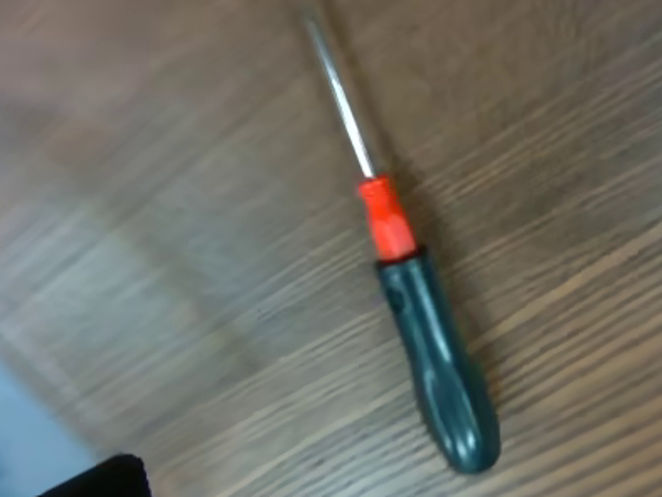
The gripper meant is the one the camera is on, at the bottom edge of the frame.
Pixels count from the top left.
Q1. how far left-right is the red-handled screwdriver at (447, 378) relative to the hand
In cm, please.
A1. right by 1.0

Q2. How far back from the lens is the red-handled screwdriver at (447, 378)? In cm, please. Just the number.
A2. 16.4

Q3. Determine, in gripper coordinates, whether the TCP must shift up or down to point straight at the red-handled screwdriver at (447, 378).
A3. down

